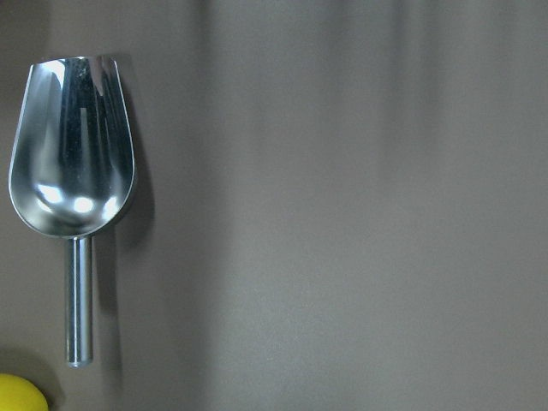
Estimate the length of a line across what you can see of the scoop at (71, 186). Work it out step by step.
True size ≈ 23.5 cm
Endpoints: (67, 59), (79, 366)
Size in pixels = √((79 − 67)² + (366 − 59)²) = 307 px
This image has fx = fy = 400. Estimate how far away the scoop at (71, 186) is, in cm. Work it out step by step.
Depth = focal length × true size / size in pixels = 400 × 23.5 / 307 = 30.6 cm
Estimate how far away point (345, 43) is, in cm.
31.3
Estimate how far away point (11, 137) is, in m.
0.34
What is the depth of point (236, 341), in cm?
34.1
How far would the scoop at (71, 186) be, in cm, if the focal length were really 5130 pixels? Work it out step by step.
Depth = focal length × true size / size in pixels = 5130 × 23.5 / 307 = 392.7 cm
